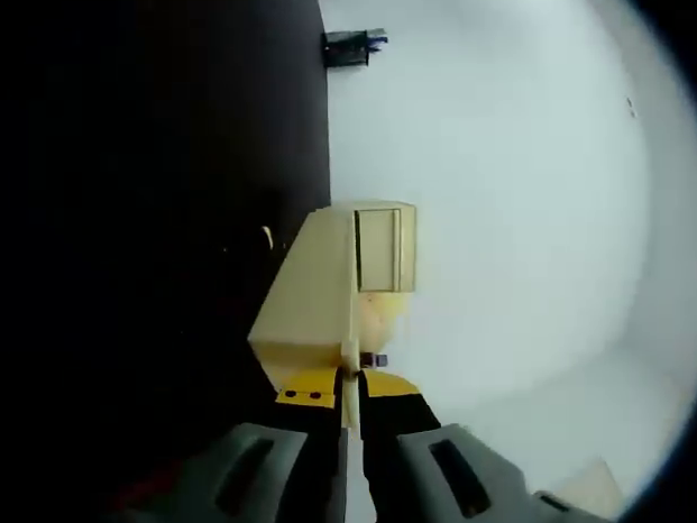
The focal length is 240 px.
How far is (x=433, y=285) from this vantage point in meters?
0.59

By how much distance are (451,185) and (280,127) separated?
0.46m

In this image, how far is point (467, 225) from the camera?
0.54 metres

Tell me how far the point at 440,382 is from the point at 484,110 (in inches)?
32.94

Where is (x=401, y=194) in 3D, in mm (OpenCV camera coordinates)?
(121, -154, 525)

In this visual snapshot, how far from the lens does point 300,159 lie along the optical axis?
23.7 centimetres

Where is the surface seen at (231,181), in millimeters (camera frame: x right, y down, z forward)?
(-56, -38, 99)

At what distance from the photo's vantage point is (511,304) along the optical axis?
594mm

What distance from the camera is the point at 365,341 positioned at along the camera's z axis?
1.619 feet

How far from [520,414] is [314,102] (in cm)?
113.4

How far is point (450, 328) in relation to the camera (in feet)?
2.04

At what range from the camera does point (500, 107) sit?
17.10 inches

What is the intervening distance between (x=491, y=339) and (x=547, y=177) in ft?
1.75

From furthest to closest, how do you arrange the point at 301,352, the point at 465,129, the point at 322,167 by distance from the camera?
the point at 465,129 → the point at 322,167 → the point at 301,352

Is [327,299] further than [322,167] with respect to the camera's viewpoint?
No

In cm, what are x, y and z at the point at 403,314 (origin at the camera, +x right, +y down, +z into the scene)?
(14.7, 14.3, 61.5)

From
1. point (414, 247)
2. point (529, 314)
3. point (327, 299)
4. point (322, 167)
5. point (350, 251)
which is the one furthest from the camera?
point (529, 314)

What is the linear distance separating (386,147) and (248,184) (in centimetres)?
45.7

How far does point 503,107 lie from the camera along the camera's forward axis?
43.3cm

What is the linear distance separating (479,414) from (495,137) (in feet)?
3.04

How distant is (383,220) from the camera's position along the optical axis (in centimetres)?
33.7
